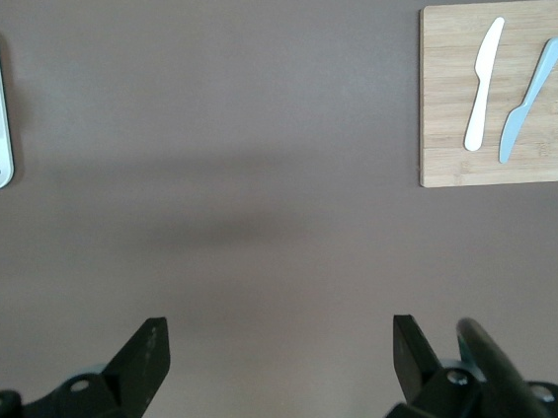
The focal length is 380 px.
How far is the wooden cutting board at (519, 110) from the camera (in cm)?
50.1
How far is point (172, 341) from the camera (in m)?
0.580
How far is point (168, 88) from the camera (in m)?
0.512
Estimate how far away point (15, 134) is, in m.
0.522
